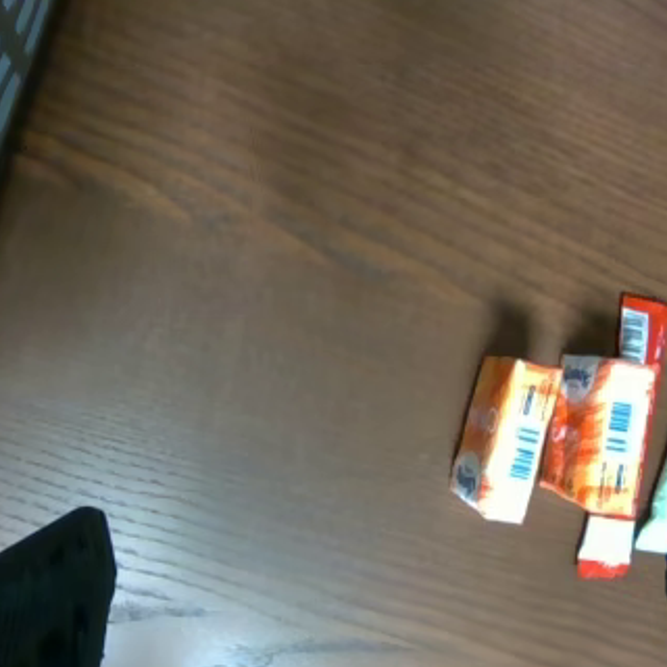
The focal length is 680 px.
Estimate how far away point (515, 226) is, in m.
0.37
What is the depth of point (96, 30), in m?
0.33
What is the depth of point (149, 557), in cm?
32.7
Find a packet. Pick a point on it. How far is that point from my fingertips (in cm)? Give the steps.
Where the fingertips would meet: pixel (379, 547), depth ~ 9.5 cm
Packet: pixel (495, 470), depth ~ 31.2 cm
Forward = object depth - fingertip depth = 31.2 - 9.5 = 21.7 cm
Right of the fingertips ~ 5.1 cm
Down from the fingertips ~ 4.1 cm
Distance = sqrt(forward**2 + right**2 + down**2) = sqrt(21.7**2 + 5.1**2 + 4.1**2) = 22.7 cm
